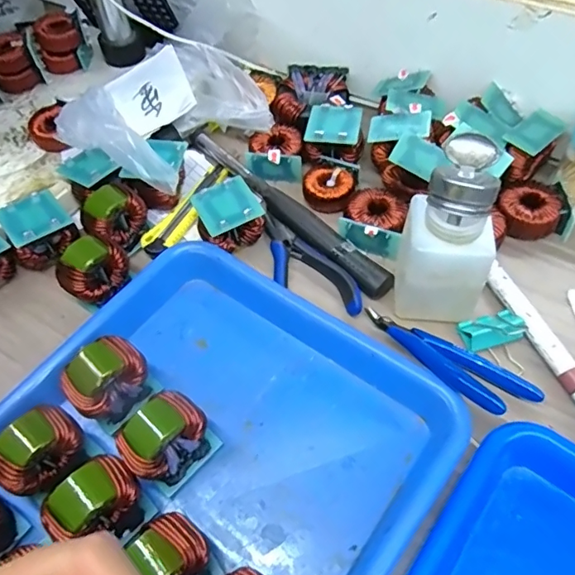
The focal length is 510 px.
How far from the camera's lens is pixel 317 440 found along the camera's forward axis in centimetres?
32.1

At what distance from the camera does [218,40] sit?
495 millimetres

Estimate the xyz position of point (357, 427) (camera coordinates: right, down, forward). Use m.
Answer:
(0.045, 0.090, 0.323)

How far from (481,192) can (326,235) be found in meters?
0.14

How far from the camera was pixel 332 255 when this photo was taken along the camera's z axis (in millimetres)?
395

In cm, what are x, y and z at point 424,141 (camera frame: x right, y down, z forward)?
(11.1, -11.8, 40.6)

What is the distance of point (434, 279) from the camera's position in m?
0.33

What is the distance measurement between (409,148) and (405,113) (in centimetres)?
4.4

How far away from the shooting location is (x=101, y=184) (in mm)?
410

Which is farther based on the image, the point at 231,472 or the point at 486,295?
the point at 486,295

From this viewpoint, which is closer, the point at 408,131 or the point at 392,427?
the point at 392,427

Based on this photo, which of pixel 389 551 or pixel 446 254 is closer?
pixel 389 551

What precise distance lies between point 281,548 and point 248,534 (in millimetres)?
21

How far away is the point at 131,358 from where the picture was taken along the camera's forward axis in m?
0.32

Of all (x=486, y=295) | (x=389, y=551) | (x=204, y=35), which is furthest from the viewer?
(x=204, y=35)

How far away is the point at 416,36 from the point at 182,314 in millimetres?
309

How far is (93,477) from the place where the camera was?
280 mm

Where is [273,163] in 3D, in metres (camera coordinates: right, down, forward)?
(-0.012, -0.110, 0.447)

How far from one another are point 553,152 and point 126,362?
1.256 ft

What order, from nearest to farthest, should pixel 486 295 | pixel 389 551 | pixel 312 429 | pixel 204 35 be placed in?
pixel 389 551
pixel 312 429
pixel 486 295
pixel 204 35

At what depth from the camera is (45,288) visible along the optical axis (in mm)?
411

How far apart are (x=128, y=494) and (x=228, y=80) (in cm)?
35.6

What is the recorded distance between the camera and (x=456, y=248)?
30.9cm
